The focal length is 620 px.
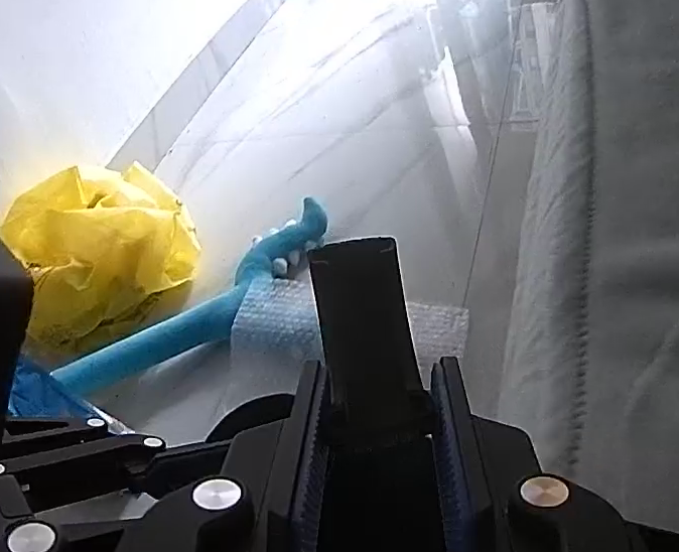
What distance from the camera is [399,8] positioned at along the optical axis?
1398 millimetres

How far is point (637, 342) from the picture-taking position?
0.183 meters

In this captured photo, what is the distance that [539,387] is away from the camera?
0.663 feet

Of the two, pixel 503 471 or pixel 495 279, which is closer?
pixel 503 471

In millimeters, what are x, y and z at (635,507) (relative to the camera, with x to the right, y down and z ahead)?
(80, 66, 149)

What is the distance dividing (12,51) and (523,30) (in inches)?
38.95

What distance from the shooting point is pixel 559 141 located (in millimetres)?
276

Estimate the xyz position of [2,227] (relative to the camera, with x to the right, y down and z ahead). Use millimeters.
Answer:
(-552, -67, 904)

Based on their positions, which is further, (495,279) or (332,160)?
(332,160)

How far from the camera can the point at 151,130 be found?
1.241 meters

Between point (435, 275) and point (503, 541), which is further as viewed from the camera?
point (435, 275)

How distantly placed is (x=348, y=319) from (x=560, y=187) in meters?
0.153

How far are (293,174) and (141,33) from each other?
48.9 centimetres

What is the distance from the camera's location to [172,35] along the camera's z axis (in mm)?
1278

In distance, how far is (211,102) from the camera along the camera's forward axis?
1.381 metres

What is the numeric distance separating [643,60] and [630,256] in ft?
0.449

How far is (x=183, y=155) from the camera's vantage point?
1.253m

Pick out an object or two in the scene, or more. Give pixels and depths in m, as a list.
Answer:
- bubble wrap (279, 327): 0.783 m
- blue foam stick (178, 322): 0.838 m
- yellow plastic bag (105, 262): 0.876 m
